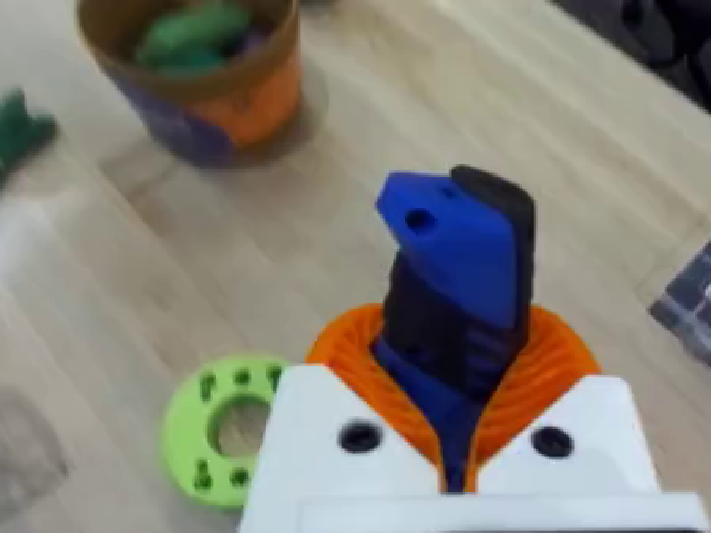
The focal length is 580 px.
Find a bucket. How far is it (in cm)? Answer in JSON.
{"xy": [215, 112], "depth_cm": 37.8}
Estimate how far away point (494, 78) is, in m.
0.487
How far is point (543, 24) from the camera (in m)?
0.518
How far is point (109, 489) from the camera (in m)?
0.330
